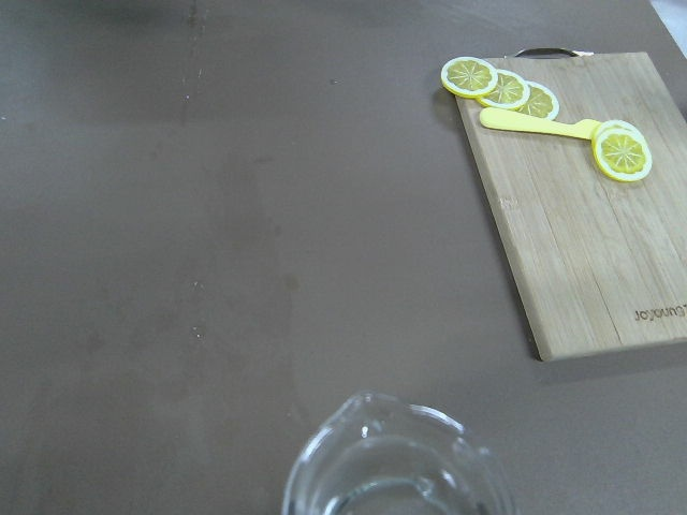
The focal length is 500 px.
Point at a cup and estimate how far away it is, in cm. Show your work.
Location: (388, 456)
Endpoints: (301, 453), (491, 453)
Span in pixels = 491 − 301 = 190 px
True span ≈ 14.2 cm
Depth = focal length × true span ÷ span in pixels = 500 × 14.2 ÷ 190 = 37.4 cm
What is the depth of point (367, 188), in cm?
47.0
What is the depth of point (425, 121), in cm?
51.3
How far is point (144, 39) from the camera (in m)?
0.53
